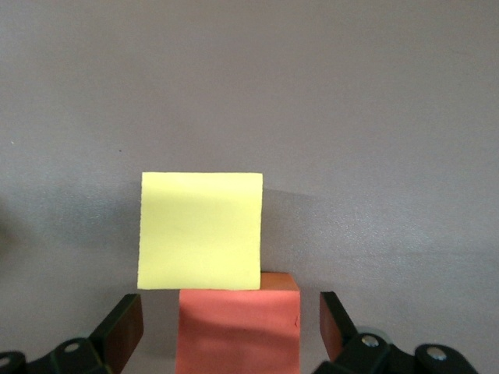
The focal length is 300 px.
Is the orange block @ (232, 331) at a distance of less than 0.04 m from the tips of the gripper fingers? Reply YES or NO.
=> YES.
